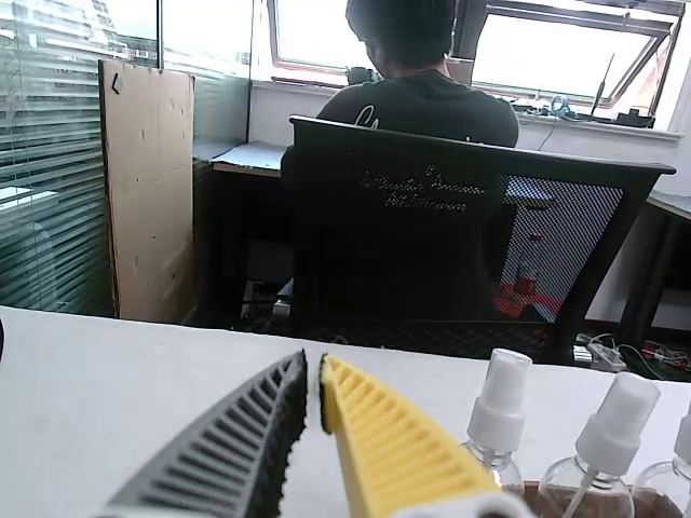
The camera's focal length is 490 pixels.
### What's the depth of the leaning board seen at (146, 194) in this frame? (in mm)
1137 mm

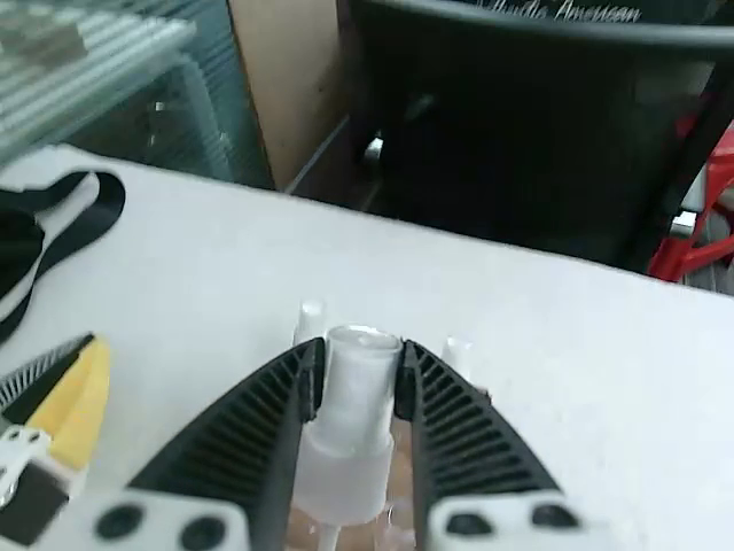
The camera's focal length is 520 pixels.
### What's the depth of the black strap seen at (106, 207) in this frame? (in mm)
651 mm

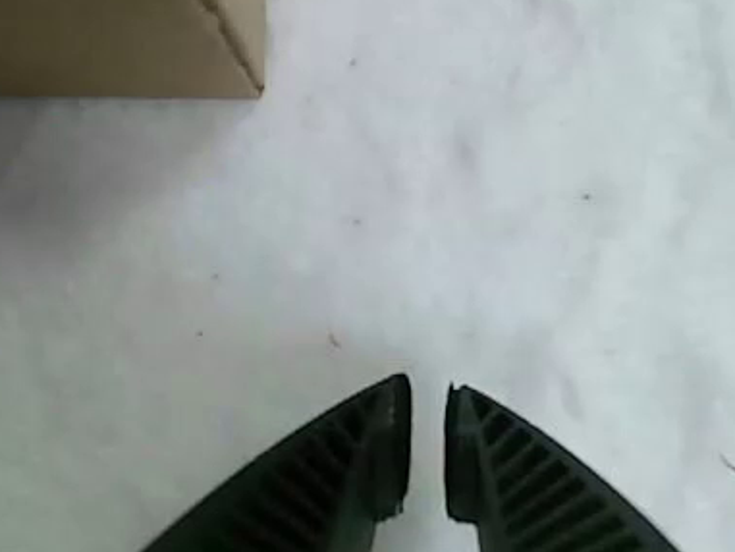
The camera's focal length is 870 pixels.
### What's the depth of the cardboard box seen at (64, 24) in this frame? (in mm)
118 mm

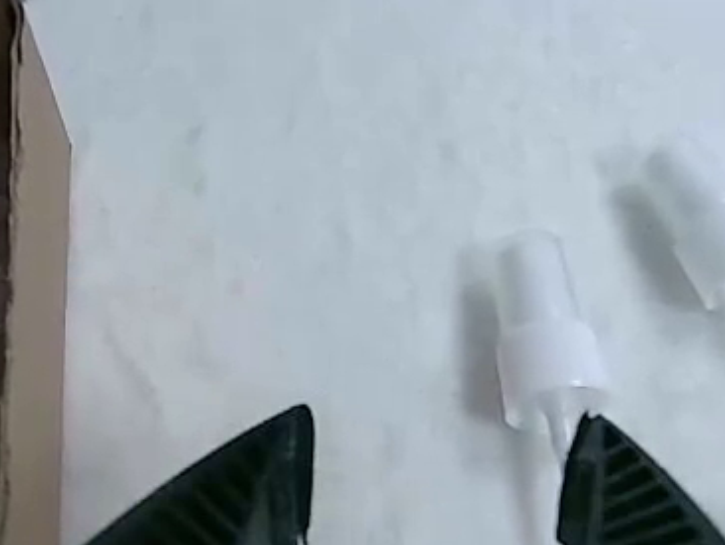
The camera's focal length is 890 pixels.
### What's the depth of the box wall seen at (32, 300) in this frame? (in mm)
167 mm

